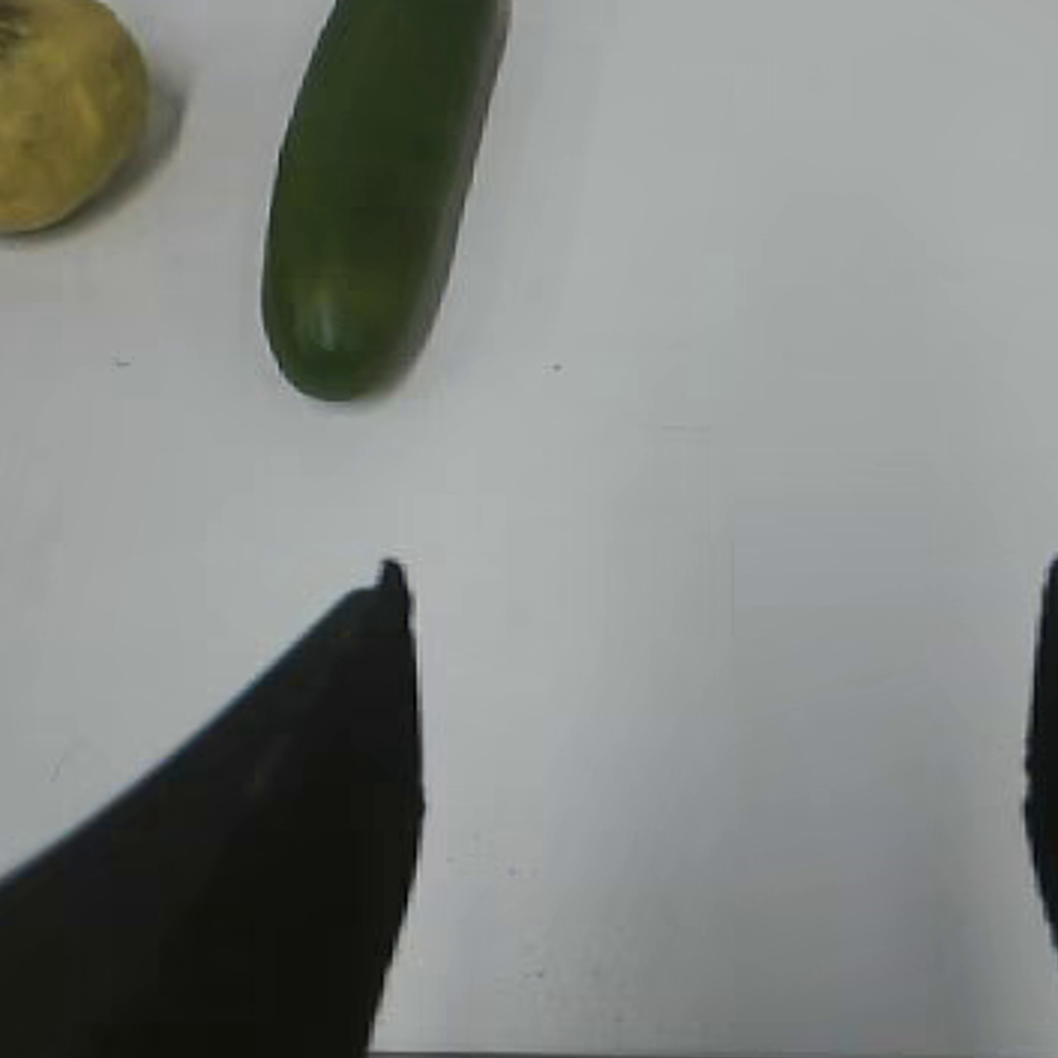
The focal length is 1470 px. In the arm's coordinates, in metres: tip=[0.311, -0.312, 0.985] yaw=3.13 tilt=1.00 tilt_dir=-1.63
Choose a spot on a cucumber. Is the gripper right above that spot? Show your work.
Cucumber: at (382, 142)
Where the gripper would land: (642, 1040)
Gap right in the picture ≈ -0.074 m
Gap up in the picture ≈ 0.219 m
Picture right, in the arm's axes = (cos(yaw), sin(yaw)) = (cos(3.13), sin(3.13)) = (-1.000, 0.012)
Picture up, in the arm's axes = (-sin(yaw), cos(yaw)) = (-0.012, -1.000)
Move = gap right * picture right + gap up * picture up = -0.074 * (-1.000, 0.012) + 0.219 * (-0.012, -1.000) = (0.071, -0.220) m
New position = tip + move = (0.311, -0.312) + (0.071, -0.220) = (0.382, -0.532) m
Length of the move = sqrt(0.071^2 + (-0.220)^2) = 0.231 m
Lined up (within 0.02 m)? 0.231 >= 0.02, so no
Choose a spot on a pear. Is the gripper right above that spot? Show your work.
Pear: at (1, 85)
Where the gripper would land: (642, 1040)
Gap right in the picture ≈ -0.170 m
Gap up in the picture ≈ 0.224 m
Picture right, in the arm's axes = (cos(yaw), sin(yaw)) = (cos(3.13), sin(3.13)) = (-1.000, 0.012)
Picture up, in the arm's axes = (-sin(yaw), cos(yaw)) = (-0.012, -1.000)
Move = gap right * picture right + gap up * picture up = -0.170 * (-1.000, 0.012) + 0.224 * (-0.012, -1.000) = (0.167, -0.226) m
New position = tip + move = (0.311, -0.312) + (0.167, -0.226) = (0.478, -0.538) m
Length of the move = sqrt(0.167^2 + (-0.226)^2) = 0.281 m
Lined up (within 0.02 m)? 0.281 >= 0.02, so no
